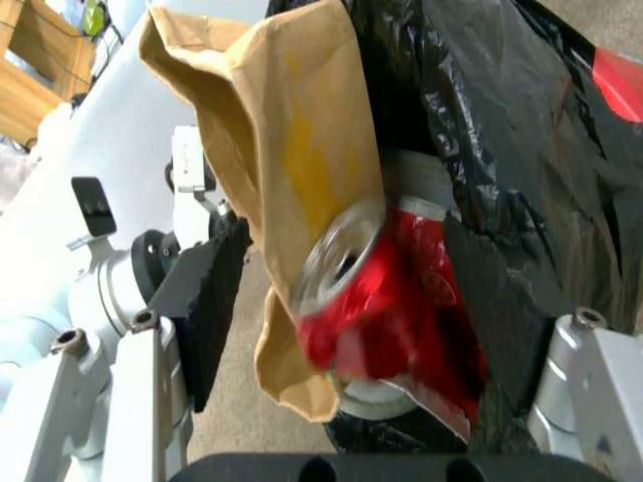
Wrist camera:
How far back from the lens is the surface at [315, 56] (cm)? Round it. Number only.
14
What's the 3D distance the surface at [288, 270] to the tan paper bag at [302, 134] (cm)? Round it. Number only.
5
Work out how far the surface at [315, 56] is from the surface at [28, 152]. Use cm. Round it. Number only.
173
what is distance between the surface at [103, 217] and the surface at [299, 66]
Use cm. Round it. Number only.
26
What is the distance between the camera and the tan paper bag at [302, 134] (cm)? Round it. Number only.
15
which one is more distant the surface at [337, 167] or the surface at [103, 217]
surface at [103, 217]
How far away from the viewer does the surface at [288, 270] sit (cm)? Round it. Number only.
16
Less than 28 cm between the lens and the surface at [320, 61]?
yes
